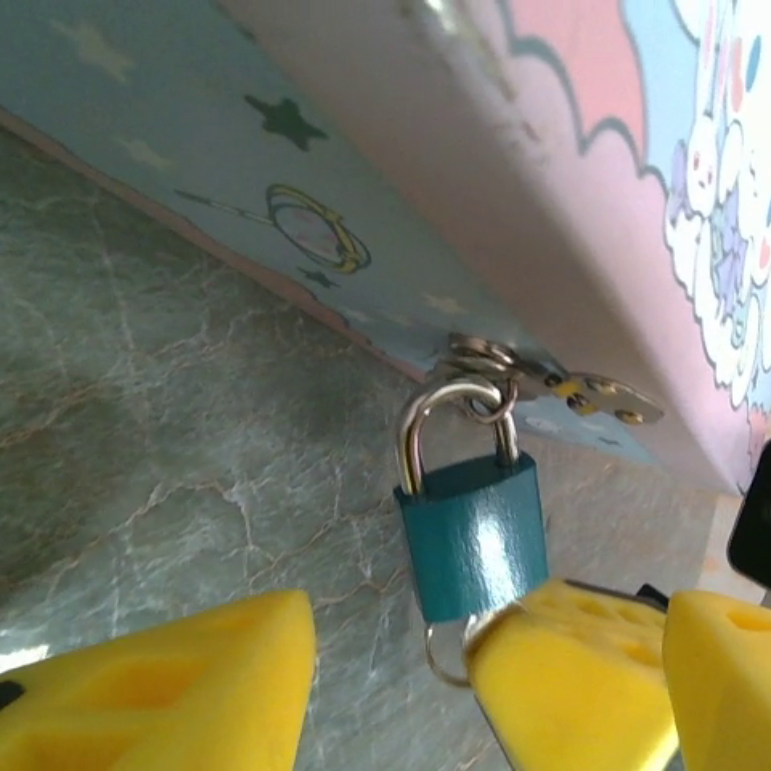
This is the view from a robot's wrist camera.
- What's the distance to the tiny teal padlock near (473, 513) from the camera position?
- Roughly 106 millimetres.
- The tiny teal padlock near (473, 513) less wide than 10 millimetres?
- No.
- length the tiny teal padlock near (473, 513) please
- Roughly 40 millimetres.
